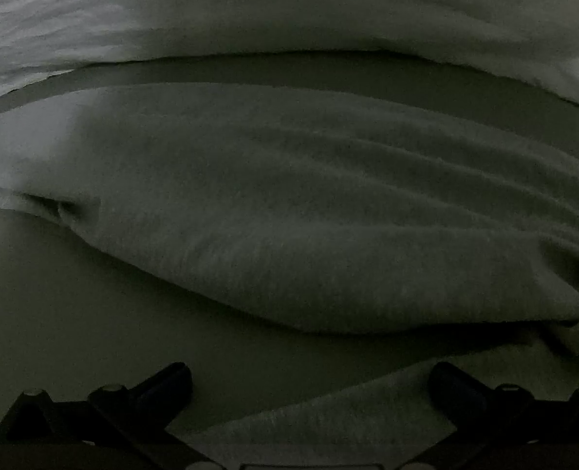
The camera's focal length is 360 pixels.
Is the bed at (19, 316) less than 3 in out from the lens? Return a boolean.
false
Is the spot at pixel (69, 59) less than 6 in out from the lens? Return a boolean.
false
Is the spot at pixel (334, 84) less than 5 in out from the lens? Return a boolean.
false
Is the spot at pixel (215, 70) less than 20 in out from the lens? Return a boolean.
true
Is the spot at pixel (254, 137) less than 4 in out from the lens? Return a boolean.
false
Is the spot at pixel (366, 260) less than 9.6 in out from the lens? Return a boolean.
true
